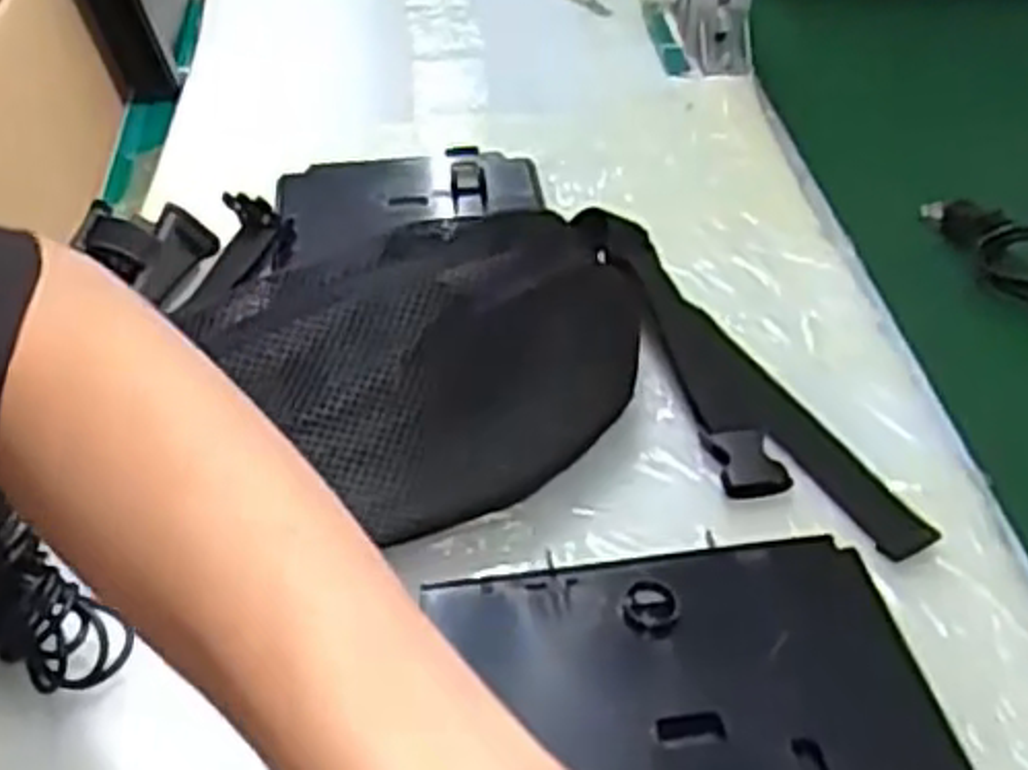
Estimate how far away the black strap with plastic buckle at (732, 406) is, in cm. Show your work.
Edge pixels: (570, 221), (901, 559)
True span ≈ 22.3 cm
Span in the image = sqrt((901 - 570)^2 + (559 - 221)^2) = 473 px
Focal length ≈ 1190 px
Distance from the camera = focal length * true span / span in the image = 1190 * 22.3 / 473 = 56.1 cm
